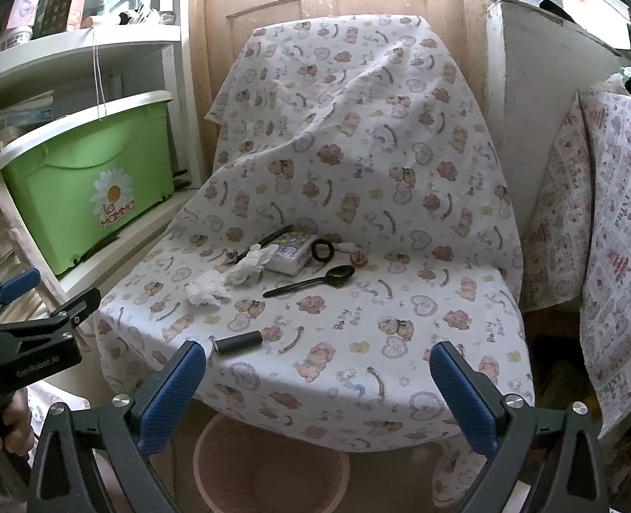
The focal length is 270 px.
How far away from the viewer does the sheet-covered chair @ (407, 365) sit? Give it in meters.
0.23 meters

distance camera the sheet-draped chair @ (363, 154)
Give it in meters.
0.34 meters

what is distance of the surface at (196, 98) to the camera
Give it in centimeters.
62 centimeters

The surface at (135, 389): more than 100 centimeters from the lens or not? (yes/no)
no

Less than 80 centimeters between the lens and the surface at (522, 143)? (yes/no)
yes

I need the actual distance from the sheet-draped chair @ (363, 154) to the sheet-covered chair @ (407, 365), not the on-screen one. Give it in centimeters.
26 centimeters

